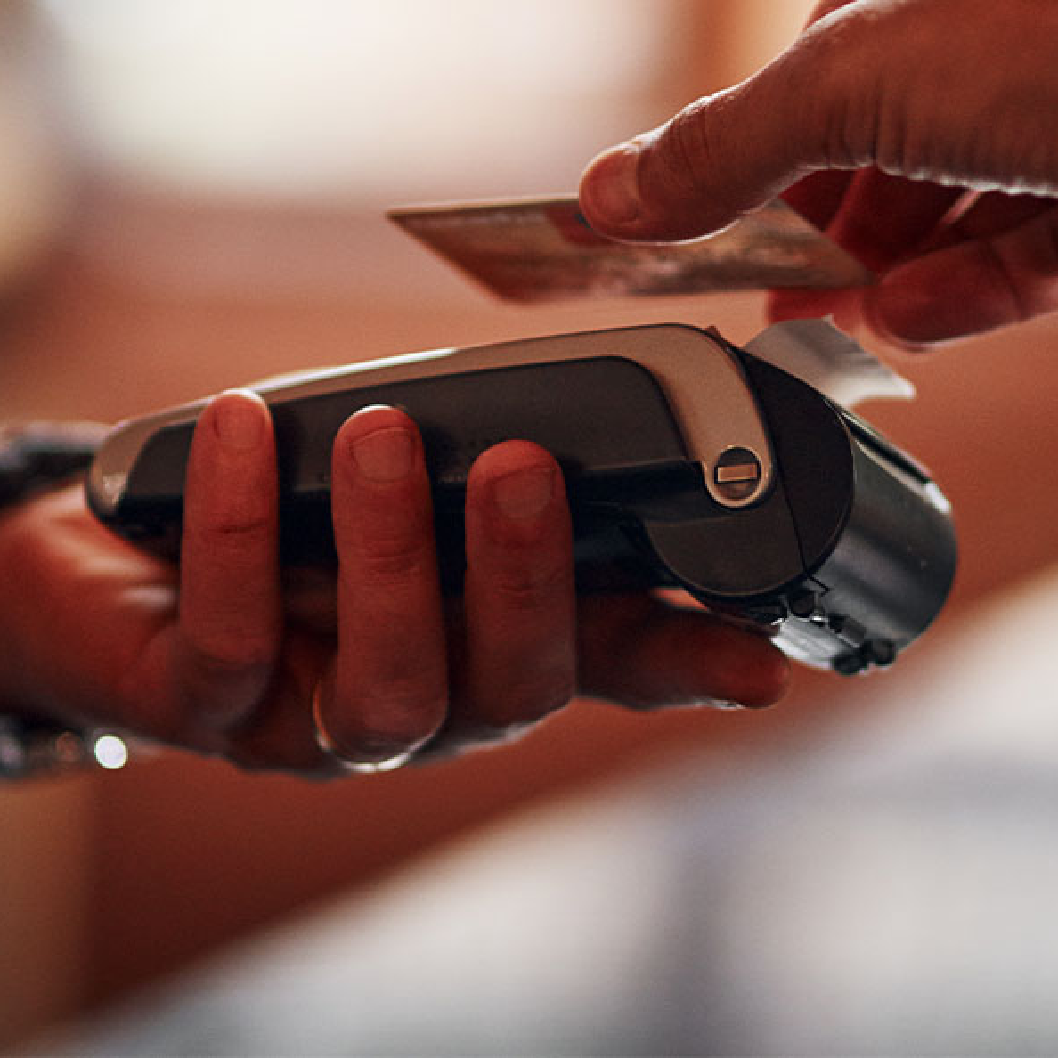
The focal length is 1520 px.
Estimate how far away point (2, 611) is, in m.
0.35
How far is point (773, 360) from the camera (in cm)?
23.6
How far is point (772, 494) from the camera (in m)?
0.23
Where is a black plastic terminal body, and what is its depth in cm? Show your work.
Position in the image: (633, 496)
Edges: (155, 431), (953, 538)
Size in the image = √((953 − 155)² + (538 − 431)²) = 805 px
Physical size ≈ 12.4 cm
Depth = focal length × physical size / size in the image = 1520 × 12.4 / 805 = 23.4 cm
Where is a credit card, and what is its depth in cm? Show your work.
Position in the image: (624, 269)
Edges: (389, 216), (866, 269)
Size in the image = √((866 − 389)² + (269 − 216)²) = 480 px
Physical size ≈ 8.3 cm
Depth = focal length × physical size / size in the image = 1520 × 8.3 / 480 = 26.3 cm
